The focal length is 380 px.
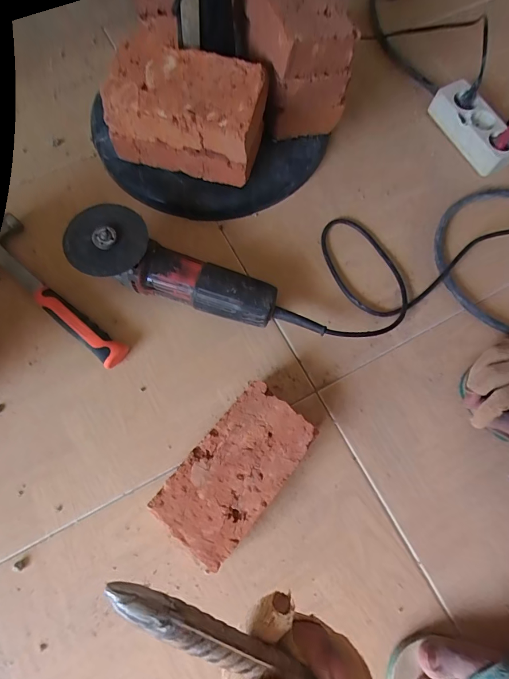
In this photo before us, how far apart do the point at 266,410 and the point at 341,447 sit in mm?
116

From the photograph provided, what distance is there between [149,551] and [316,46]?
59.6 cm

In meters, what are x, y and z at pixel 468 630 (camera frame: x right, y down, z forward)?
(0.237, 0.323, 0.422)

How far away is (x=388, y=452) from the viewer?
1.584 ft

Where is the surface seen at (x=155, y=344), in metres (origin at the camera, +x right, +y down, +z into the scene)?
(-0.134, 0.008, 0.512)

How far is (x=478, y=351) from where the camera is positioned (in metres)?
0.523

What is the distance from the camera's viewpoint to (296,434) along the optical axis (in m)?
0.436

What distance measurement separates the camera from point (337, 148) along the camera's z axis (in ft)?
1.979

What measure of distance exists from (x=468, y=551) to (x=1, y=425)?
589 millimetres

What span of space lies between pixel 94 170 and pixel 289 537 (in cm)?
59.5

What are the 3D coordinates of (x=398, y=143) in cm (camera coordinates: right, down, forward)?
(23.8, -32.6, 63.4)

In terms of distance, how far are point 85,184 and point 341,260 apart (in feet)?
1.340

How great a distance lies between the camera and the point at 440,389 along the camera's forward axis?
0.509 metres

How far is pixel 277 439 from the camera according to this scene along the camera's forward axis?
0.434 m

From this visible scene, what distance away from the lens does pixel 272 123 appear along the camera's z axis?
0.519m

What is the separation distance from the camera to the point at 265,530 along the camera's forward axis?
17.57 inches

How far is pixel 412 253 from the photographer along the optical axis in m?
0.571

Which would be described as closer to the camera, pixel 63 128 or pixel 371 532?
pixel 371 532

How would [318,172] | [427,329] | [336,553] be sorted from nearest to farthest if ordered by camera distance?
[336,553] < [427,329] < [318,172]

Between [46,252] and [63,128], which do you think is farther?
[63,128]

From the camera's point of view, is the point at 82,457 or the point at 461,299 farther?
the point at 461,299

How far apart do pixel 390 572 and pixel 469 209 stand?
52.0cm

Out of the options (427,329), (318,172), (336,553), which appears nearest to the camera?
(336,553)
